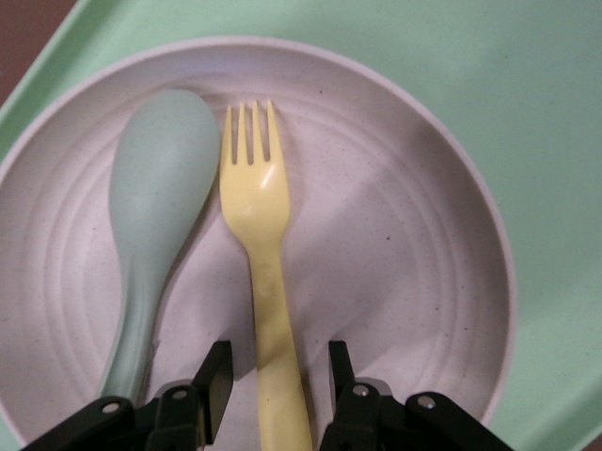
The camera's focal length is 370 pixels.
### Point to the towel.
not in the image

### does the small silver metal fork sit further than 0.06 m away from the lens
no small silver metal fork in view

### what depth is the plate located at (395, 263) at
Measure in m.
~0.151 m

